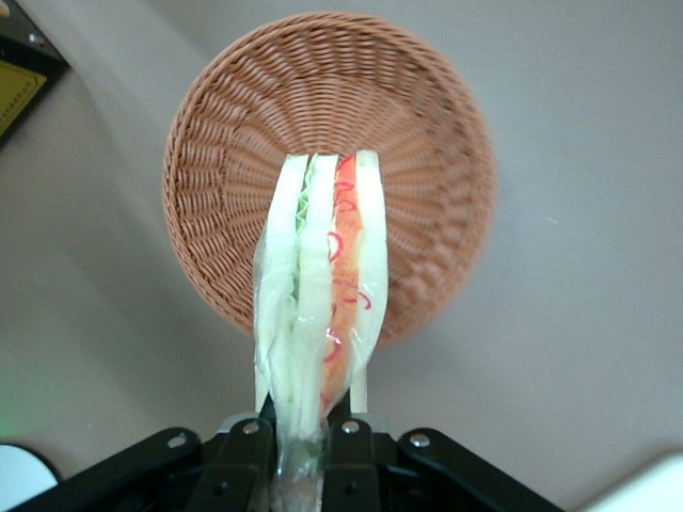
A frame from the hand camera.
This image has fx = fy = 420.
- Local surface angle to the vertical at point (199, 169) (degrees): 31°
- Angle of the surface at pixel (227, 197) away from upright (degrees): 88°
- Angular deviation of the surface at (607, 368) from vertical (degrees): 90°
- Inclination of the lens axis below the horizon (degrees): 78°
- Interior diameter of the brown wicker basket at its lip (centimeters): 27.1cm
